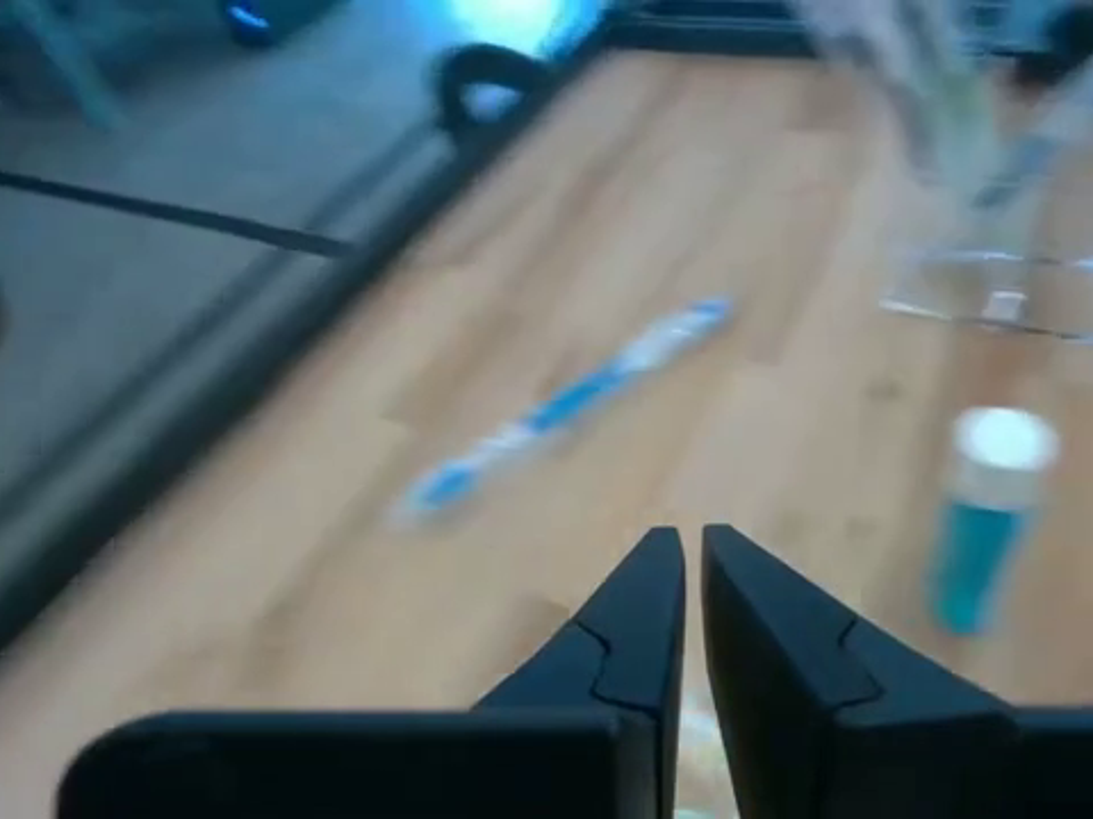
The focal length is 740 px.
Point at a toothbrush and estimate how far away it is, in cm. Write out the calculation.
Position in the image: (449, 485)
Edges: (399, 517), (725, 300)
Size in pixels = √((725 - 399)² + (517 - 300)²) = 392 px
Physical size ≈ 19.1 cm
Depth = focal length × physical size / size in pixels = 740 × 19.1 / 392 = 36.1 cm
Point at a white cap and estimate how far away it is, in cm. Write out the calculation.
Position in the image: (1005, 442)
Edges: (1001, 509), (1008, 409)
Size in pixels = √((1008 - 1001)² + (509 - 409)²) = 100 px
Physical size ≈ 2.9 cm
Depth = focal length × physical size / size in pixels = 740 × 2.9 / 100 = 21.5 cm
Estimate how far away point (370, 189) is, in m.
2.165
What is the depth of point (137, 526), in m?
0.342
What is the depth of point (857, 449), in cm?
31.8
